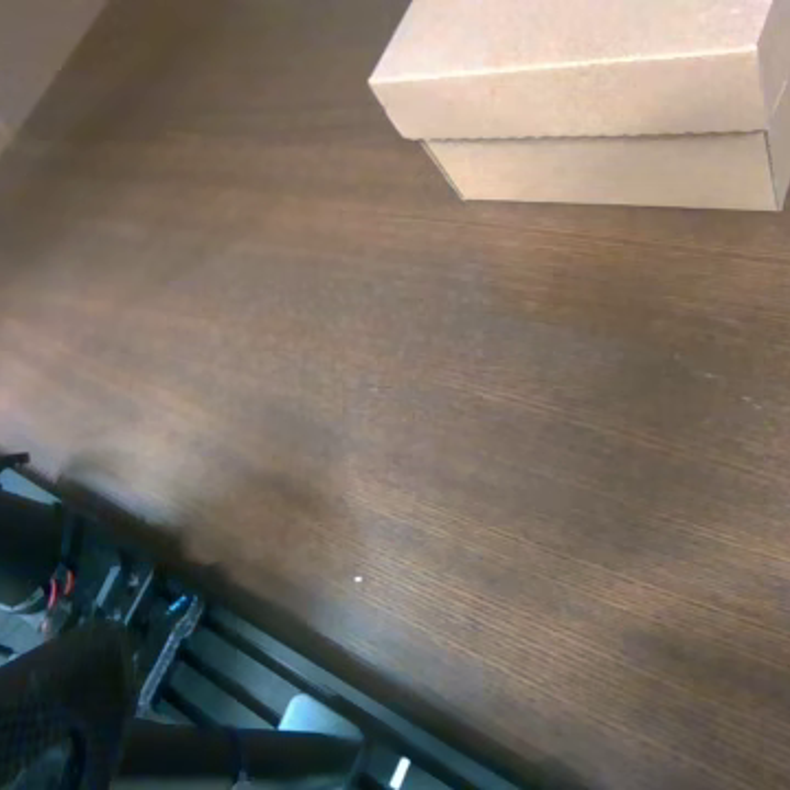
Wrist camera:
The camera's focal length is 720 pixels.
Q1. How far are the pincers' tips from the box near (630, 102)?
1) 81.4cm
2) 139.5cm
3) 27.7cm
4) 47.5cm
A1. 3)

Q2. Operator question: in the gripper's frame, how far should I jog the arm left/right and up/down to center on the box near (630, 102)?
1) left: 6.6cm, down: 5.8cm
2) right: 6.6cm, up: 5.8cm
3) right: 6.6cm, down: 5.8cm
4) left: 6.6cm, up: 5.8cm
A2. 2)

